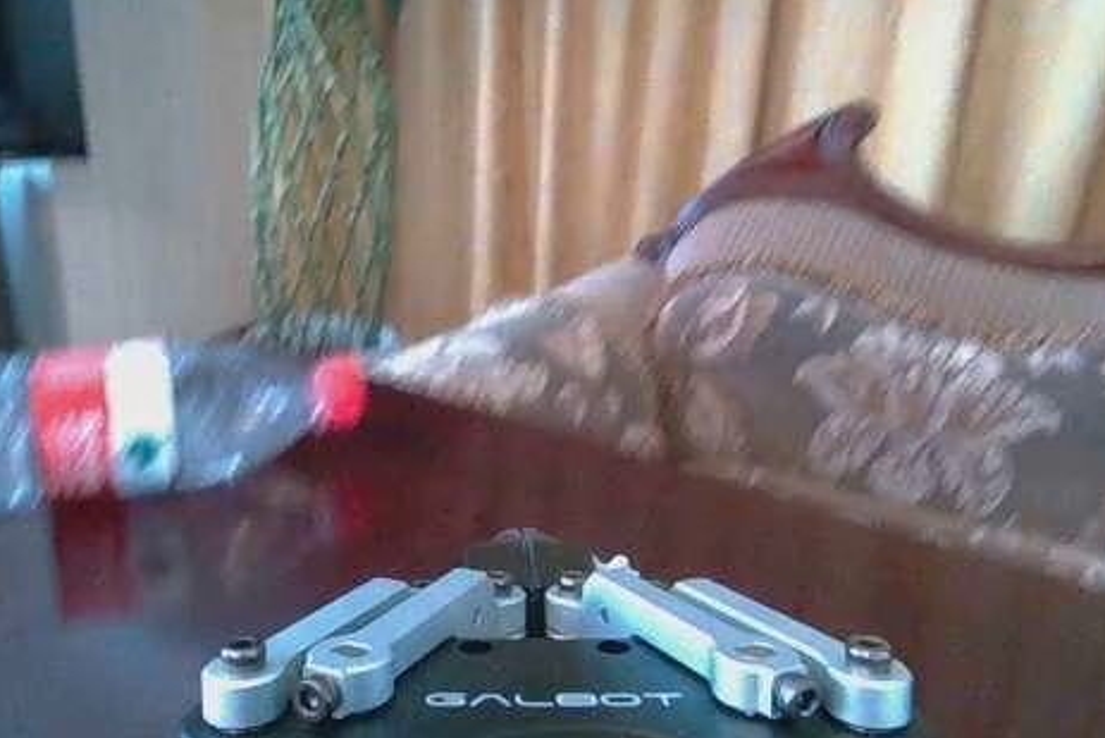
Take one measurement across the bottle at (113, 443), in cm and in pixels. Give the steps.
Physical size ~ 6.5 cm
Edge pixels: (100, 350), (121, 496)
Size in pixels = sqrt((121 - 100)**2 + (496 - 350)**2) = 148 px
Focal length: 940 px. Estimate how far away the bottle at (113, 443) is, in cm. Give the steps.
Distance = focal length * physical size / size in pixels = 940 * 6.5 / 148 = 41.3 cm
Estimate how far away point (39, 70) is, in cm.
198.0
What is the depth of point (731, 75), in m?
2.071
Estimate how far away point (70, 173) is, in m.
2.352
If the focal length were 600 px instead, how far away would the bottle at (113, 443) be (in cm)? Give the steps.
Distance = focal length * physical size / size in pixels = 600 * 6.5 / 148 = 26.4 cm
